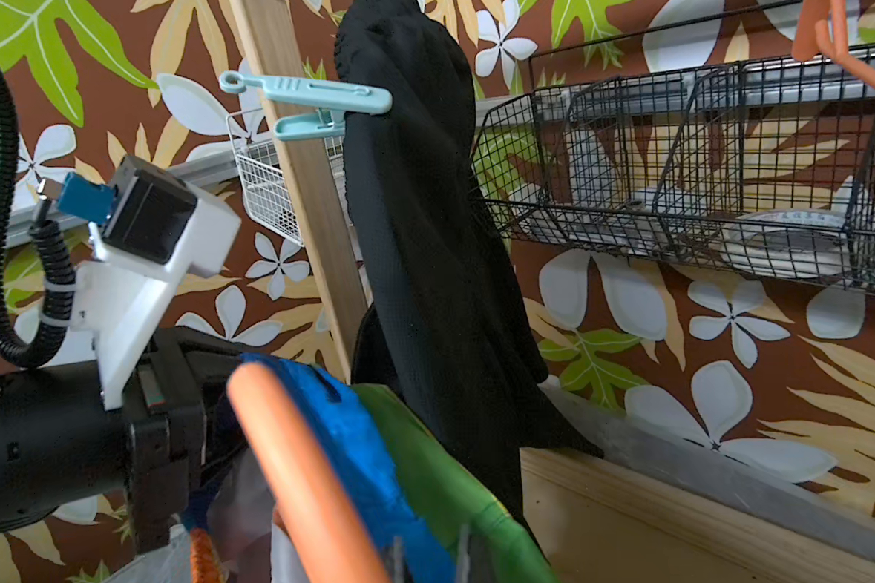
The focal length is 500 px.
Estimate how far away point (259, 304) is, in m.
0.74
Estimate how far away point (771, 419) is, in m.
0.55
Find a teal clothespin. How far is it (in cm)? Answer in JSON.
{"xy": [336, 99], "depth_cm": 22.8}
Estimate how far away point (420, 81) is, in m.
0.30
